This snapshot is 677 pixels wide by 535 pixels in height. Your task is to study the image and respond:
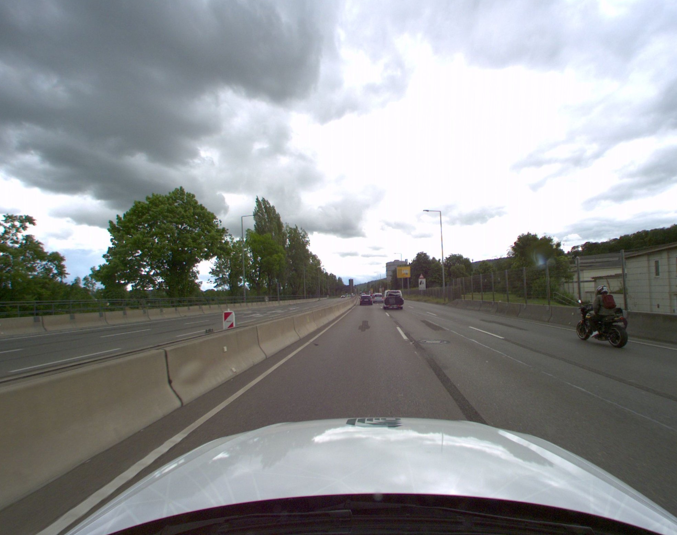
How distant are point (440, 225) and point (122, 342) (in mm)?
34010

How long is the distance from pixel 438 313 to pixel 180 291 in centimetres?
2938

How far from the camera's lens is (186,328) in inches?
706

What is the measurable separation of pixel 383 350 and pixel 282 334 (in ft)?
10.6

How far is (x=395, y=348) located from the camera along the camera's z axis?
9034mm

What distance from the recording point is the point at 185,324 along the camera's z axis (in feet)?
67.2

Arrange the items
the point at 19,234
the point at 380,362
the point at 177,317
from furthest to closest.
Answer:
the point at 177,317, the point at 19,234, the point at 380,362

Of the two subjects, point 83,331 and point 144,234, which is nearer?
point 83,331

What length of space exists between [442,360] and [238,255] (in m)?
45.8

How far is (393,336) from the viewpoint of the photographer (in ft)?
38.5

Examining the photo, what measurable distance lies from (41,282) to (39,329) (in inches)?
243

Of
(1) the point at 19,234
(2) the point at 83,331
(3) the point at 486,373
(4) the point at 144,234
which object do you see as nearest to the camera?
(3) the point at 486,373

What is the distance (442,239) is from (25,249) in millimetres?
35377

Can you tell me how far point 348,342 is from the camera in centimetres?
1062

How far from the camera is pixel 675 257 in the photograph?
24573mm

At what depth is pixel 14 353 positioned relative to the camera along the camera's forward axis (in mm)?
10610

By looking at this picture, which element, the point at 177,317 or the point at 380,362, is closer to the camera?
the point at 380,362

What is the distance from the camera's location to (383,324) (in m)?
16.4

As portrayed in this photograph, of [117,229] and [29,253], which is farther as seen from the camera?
[117,229]

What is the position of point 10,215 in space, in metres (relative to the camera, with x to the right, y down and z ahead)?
(-18.10, -2.74, 20.63)

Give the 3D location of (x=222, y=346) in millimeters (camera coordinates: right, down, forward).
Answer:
(-2149, 1484, 6385)

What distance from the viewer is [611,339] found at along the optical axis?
830 centimetres

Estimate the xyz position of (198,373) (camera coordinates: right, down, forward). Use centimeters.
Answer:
(-220, 167, 541)
